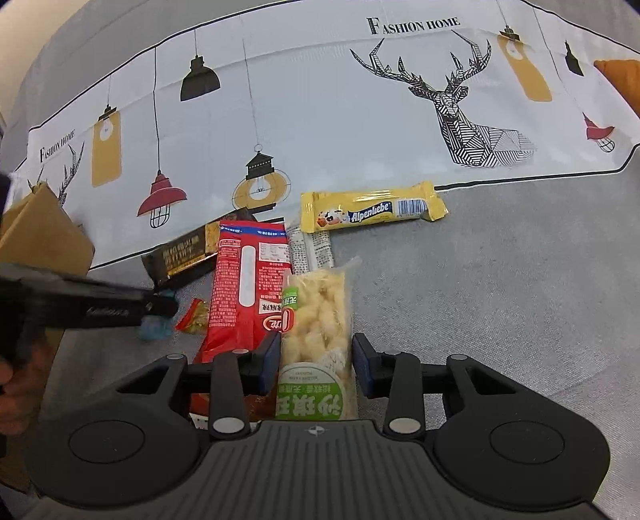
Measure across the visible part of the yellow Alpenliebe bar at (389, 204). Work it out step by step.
Actual size ≈ 12.1 cm
Opposite edges: (301, 213), (442, 200)
Size in pixels = √((442 - 301)² + (213 - 200)²) = 142 px
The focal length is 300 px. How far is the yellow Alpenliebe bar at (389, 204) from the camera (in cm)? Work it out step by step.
Depth = focal length × actual size / size in pixels = 300 × 12.1 / 142 = 25.6 cm
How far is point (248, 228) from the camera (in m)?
0.25
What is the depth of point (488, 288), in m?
0.19
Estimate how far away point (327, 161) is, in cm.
30.0
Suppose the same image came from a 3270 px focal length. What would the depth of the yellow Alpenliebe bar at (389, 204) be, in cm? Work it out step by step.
Depth = focal length × actual size / size in pixels = 3270 × 12.1 / 142 = 278.6 cm
